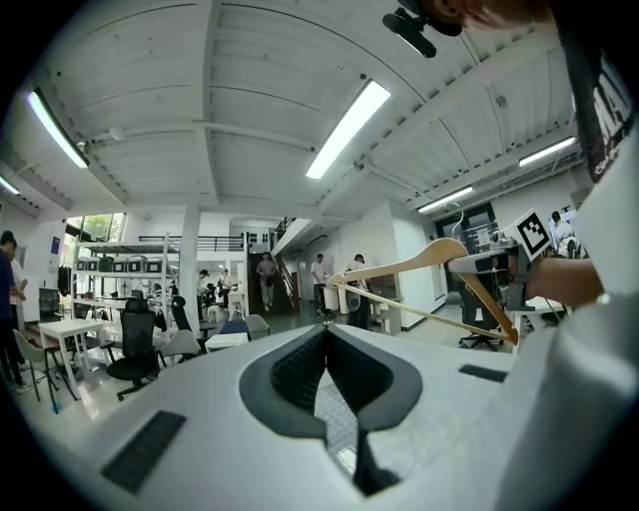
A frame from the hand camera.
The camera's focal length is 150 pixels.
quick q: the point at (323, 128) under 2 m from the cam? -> yes
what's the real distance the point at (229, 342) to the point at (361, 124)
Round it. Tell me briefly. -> ~2.4 m
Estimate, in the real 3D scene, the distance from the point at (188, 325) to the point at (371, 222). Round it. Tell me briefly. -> 4.0 m or so.
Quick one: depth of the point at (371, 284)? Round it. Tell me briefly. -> Looks like 3.4 m.
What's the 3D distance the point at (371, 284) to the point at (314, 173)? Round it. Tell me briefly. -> ~2.7 m
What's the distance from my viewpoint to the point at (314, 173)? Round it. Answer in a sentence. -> I'd estimate 1.6 m.
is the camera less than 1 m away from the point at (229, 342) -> no
